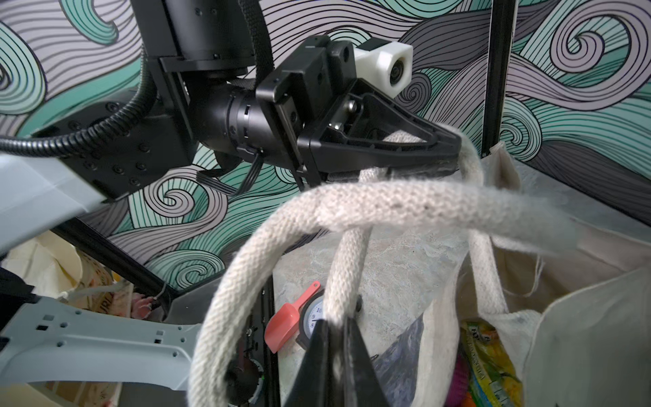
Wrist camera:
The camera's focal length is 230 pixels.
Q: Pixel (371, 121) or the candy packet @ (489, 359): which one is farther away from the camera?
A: The candy packet @ (489, 359).
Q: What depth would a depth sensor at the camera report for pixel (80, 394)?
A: 45cm.
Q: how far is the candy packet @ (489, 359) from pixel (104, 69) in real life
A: 70cm.
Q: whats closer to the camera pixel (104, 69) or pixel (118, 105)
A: Pixel (118, 105).
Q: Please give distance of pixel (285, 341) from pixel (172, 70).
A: 46cm.
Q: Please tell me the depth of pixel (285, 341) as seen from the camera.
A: 45cm.
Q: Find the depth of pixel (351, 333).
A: 7cm.
